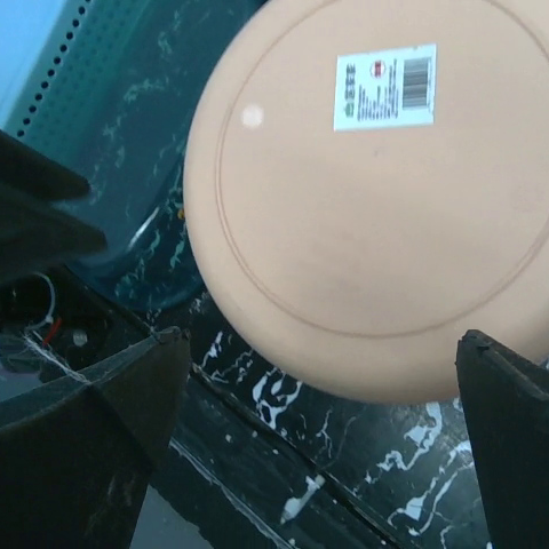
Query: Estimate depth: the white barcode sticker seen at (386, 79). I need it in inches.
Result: 8 in
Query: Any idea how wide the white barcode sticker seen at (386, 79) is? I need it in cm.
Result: 4 cm
